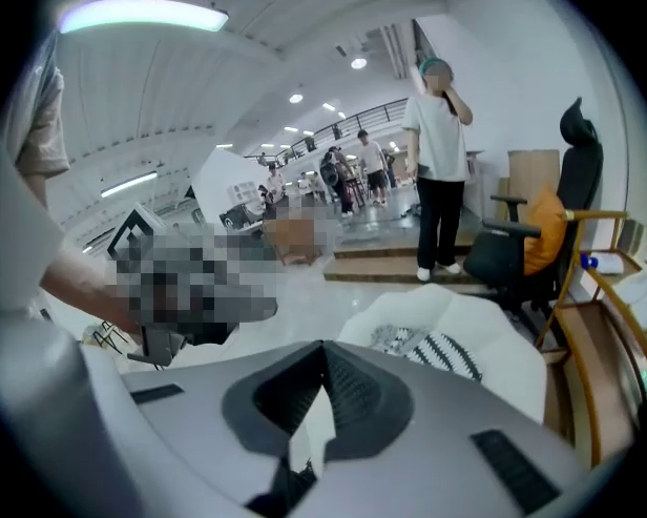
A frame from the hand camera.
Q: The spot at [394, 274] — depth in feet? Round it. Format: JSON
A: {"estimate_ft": 4}
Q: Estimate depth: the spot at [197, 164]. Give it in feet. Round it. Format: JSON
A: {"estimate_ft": 10}
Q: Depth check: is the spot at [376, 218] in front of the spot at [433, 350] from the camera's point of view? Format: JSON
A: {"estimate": false}
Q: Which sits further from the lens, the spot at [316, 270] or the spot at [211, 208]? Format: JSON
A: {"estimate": "spot at [211, 208]"}
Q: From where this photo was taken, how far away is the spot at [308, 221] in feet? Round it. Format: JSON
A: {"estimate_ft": 7}
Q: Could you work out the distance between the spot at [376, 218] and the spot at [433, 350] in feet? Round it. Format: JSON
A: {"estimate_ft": 8}
